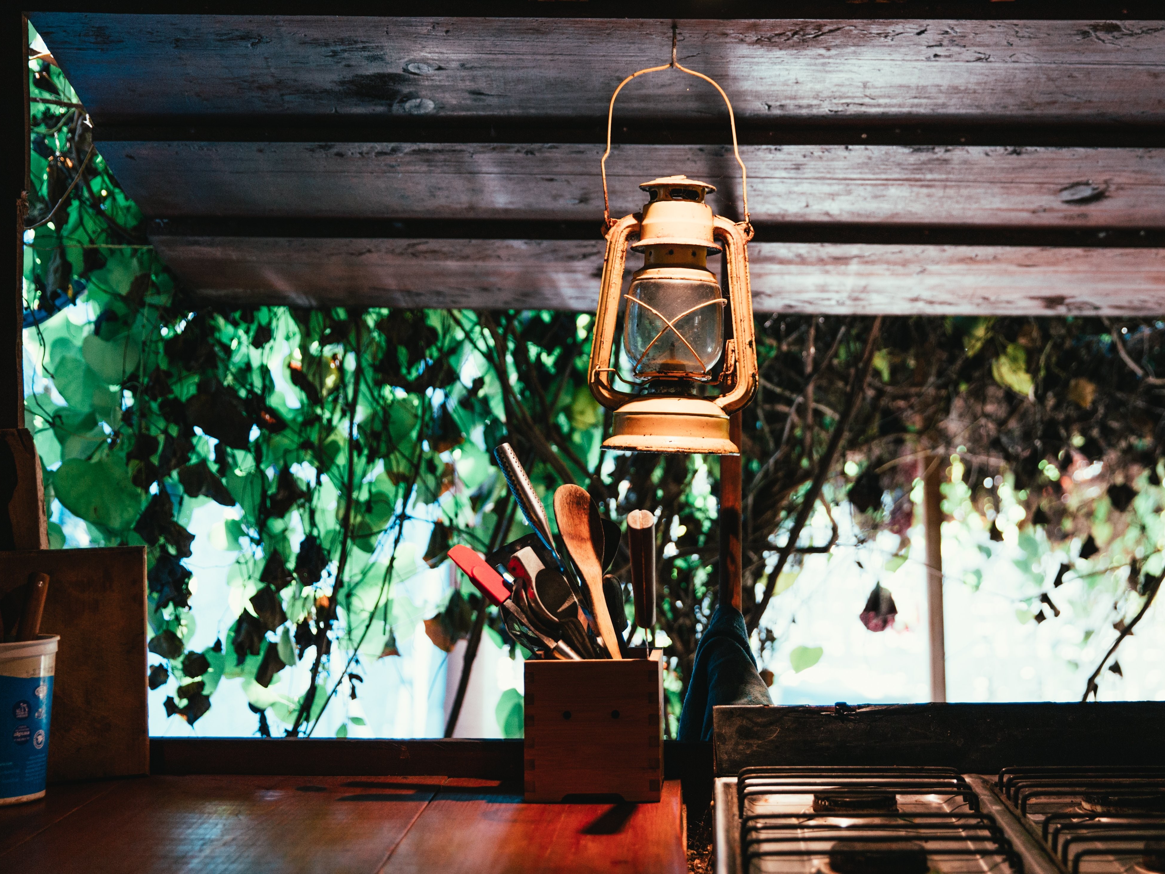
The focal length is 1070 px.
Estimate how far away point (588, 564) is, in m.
1.35
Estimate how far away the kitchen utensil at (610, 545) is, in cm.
137.5
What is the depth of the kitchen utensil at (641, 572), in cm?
131.9
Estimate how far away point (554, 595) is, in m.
1.32
